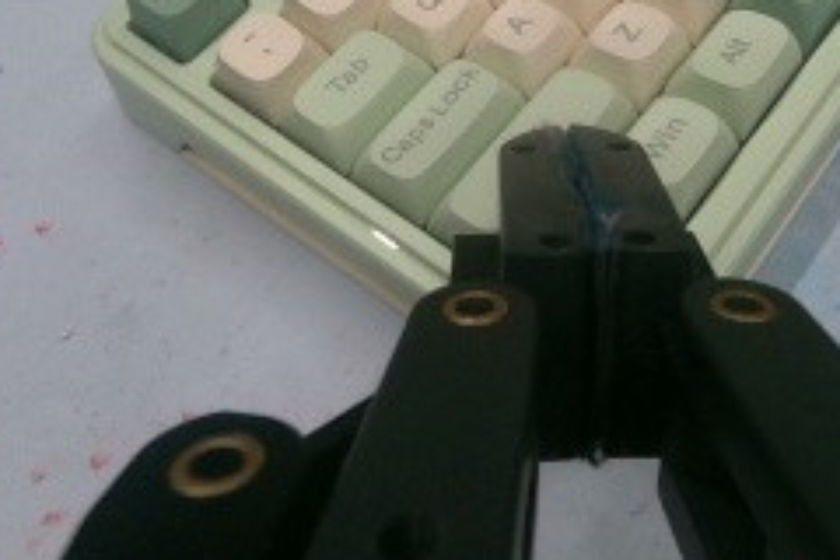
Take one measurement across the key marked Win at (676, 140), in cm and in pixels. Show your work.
Real span: about 1.6 cm
Edge pixels: (647, 111), (711, 176)
Apparent span = sqrt((711 - 647)^2 + (176 - 111)^2) = 91 px
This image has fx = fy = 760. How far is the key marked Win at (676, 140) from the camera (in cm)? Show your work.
Distance from the camera = focal length * real span / apparent span = 760 * 1.6 / 91 = 13.4 cm
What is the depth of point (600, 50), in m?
0.141
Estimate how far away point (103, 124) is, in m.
0.190
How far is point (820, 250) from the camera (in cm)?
14.9
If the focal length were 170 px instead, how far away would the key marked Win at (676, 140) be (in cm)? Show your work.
Distance from the camera = focal length * real span / apparent span = 170 * 1.6 / 91 = 3.0 cm
